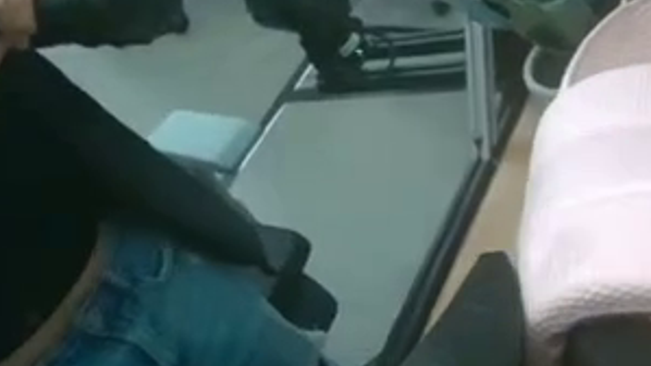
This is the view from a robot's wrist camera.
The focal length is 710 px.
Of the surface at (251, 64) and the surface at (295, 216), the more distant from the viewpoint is the surface at (251, 64).
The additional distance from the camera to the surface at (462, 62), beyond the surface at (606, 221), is 67.0 cm.
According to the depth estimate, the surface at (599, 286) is 7.7 cm from the camera.
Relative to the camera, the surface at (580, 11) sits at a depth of 47.8 cm.
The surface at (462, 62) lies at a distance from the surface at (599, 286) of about 70.2 cm.
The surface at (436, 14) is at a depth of 262.4 cm.
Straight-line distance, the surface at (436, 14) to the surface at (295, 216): 94.5 cm.
